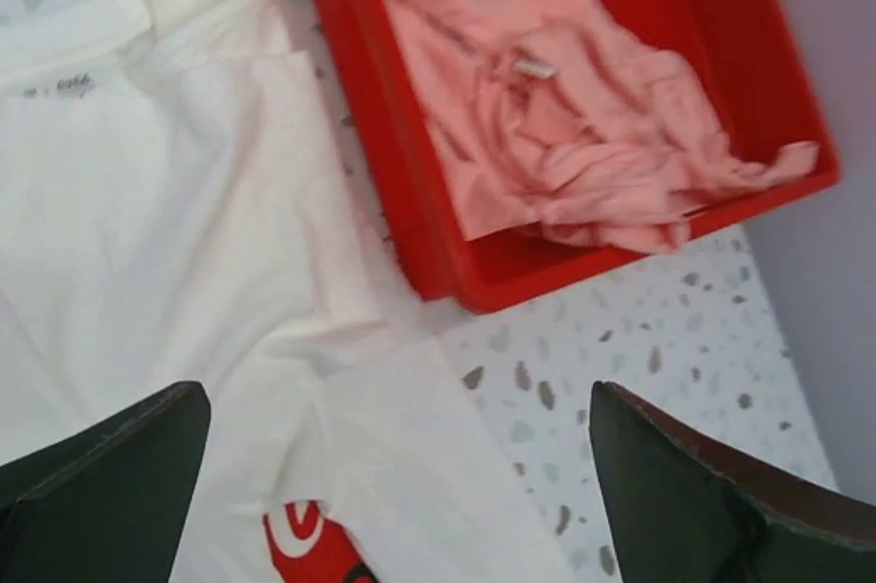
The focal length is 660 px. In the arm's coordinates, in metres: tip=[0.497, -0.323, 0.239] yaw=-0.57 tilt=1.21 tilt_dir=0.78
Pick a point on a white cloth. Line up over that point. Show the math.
White cloth: at (120, 213)
Where the gripper would land: (195, 448)
Gap right in the image ~ -0.049 m
Gap up in the image ~ 0.111 m
Image right, in the arm's axes = (cos(yaw), sin(yaw)) = (cos(-0.57), sin(-0.57)) = (0.842, -0.540)
Image up, in the arm's axes = (-sin(yaw), cos(yaw)) = (0.540, 0.842)
Move = gap right * image right + gap up * image up = -0.049 * (0.842, -0.540) + 0.111 * (0.540, 0.842) = (0.019, 0.120) m
New position = tip + move = (0.497, -0.323) + (0.019, 0.120) = (0.516, -0.203) m
Length of the move = sqrt(0.019**2 + 0.120**2) = 0.121 m
Lined up already (within 0.02 m)? 0.121 >= 0.02, so no
